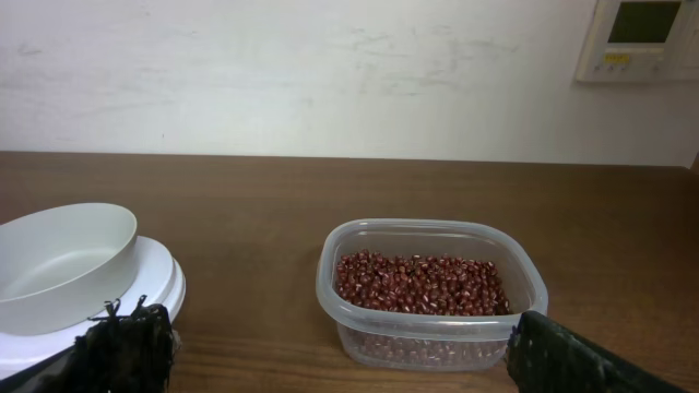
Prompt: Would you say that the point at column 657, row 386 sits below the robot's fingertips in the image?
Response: Yes.

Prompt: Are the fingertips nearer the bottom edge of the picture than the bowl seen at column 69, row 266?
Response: Yes.

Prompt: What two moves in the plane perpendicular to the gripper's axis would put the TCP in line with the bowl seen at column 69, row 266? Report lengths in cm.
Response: 24.6 cm left / 11.5 cm down.

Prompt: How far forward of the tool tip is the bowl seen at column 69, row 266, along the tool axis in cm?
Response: Roughly 18.2 cm.

